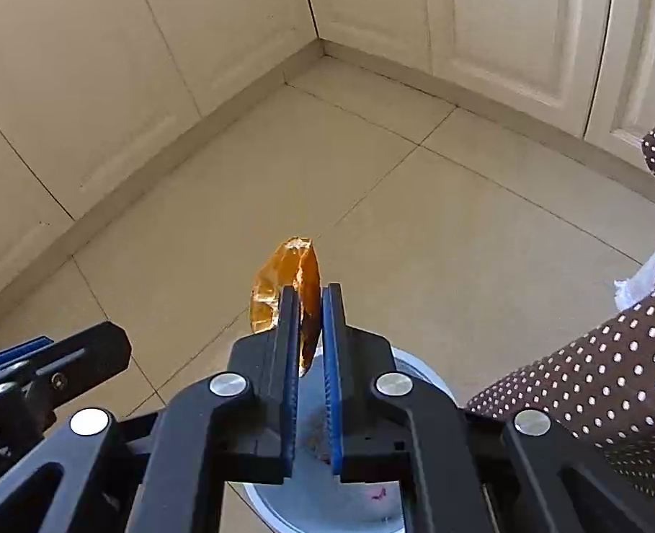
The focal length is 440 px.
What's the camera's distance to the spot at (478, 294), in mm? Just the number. 785
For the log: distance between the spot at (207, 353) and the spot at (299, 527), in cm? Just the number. 47.0
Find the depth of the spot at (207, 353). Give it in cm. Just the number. 82.7
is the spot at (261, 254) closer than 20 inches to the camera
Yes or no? no
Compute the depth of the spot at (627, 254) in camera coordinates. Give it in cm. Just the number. 74.6
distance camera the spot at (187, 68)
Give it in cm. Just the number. 95.4
